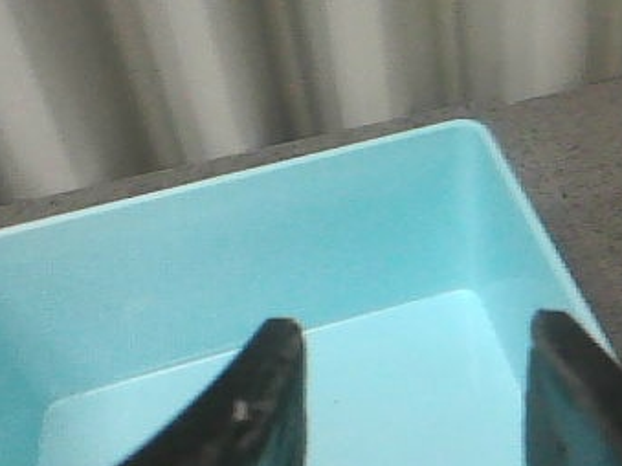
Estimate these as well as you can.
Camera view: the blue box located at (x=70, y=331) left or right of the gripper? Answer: Looks like left.
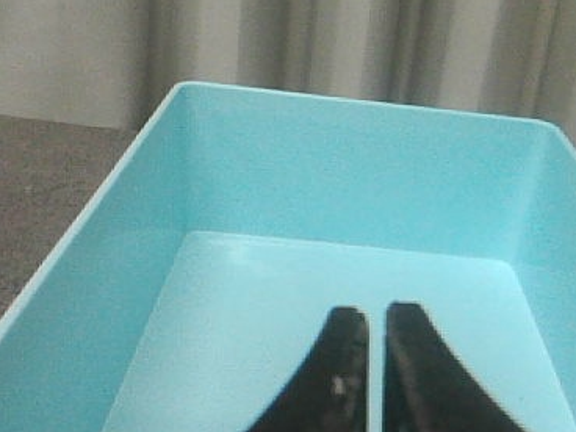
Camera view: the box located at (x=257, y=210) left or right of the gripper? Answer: Looks like left.
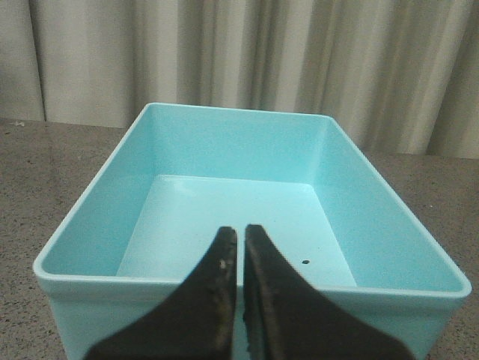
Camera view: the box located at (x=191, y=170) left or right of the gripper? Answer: Looks like left.
